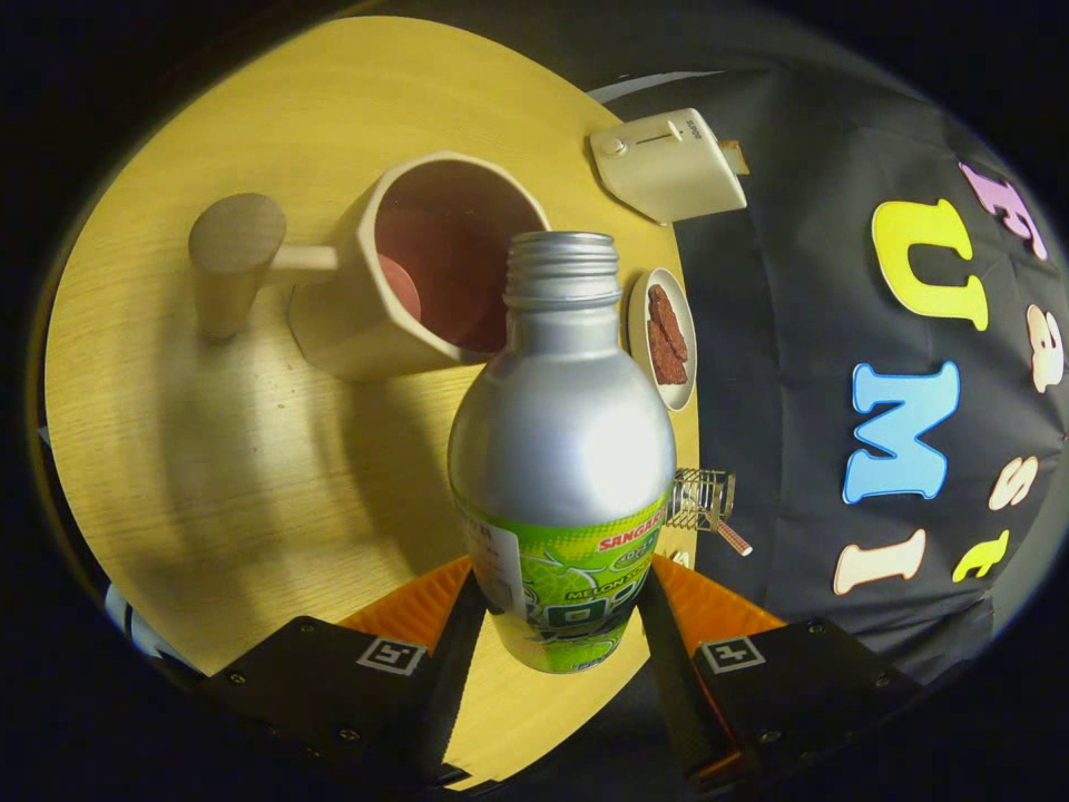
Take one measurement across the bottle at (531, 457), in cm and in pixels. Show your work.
True size ≈ 5.8 cm
Endpoints: (450, 478), (669, 422)
Size in the image = √((669 - 450)² + (478 - 422)²) = 226 px
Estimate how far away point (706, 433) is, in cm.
74.9
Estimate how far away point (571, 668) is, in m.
0.12
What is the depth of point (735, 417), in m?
0.71
